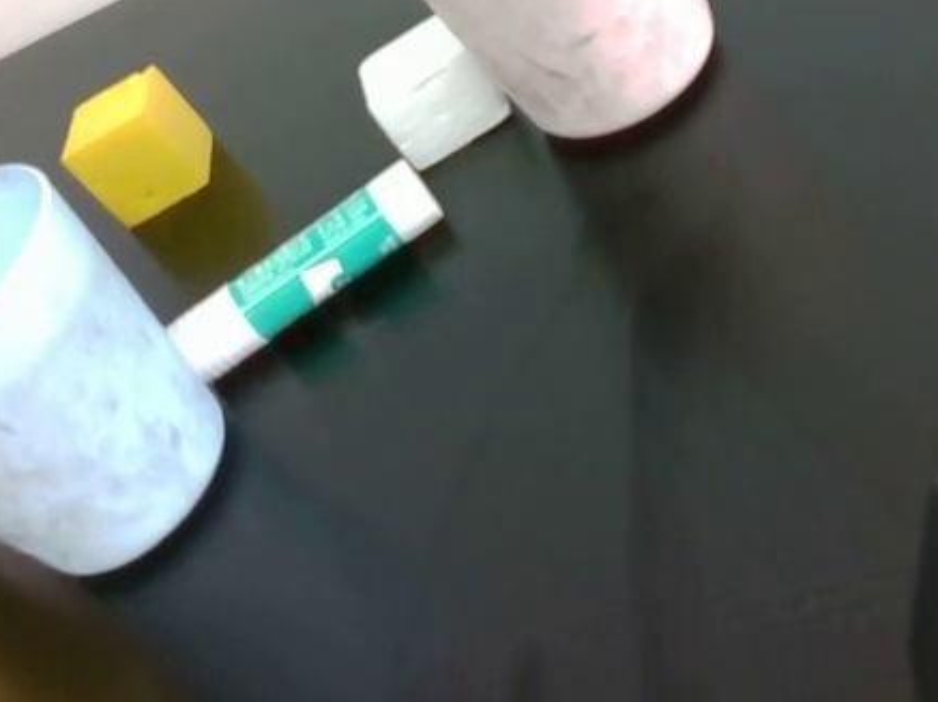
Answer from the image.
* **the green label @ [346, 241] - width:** 1.9 cm
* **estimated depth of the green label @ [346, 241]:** 33.5 cm
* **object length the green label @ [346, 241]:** 4.4 cm
